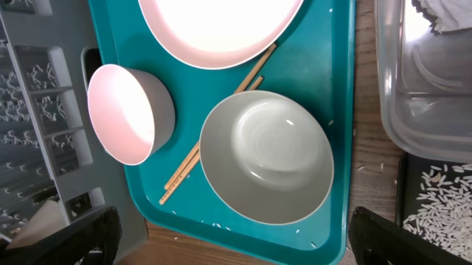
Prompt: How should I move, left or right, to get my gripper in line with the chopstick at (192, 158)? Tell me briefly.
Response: Pretty sure it's left.

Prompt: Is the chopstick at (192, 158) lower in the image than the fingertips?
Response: No.

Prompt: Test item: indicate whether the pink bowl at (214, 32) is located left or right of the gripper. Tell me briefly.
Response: Easy: left.

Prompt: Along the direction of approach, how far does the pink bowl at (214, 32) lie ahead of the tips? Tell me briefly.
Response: Roughly 18.6 cm.

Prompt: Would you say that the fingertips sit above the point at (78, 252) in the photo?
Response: Yes.

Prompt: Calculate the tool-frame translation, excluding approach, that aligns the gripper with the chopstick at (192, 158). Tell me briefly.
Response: Move 5.2 cm to the left and 8.3 cm down.

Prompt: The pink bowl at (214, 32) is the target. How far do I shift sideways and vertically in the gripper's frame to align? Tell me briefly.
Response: Go 2.1 cm to the left and 6.2 cm up.

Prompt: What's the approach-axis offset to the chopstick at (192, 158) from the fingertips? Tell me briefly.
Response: Roughly 18.4 cm ahead of the tips.

